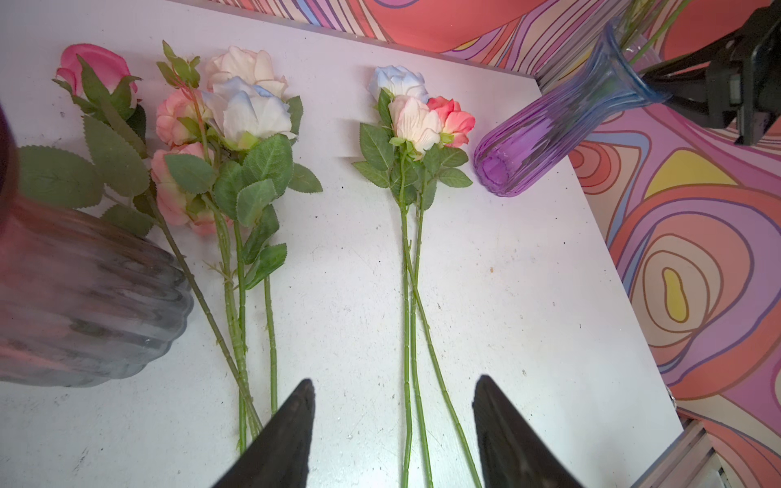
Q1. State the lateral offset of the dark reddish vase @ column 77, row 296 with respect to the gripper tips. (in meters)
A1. Just about 0.145 m left.

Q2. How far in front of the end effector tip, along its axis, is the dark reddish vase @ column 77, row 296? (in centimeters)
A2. Estimated 4.2 cm.

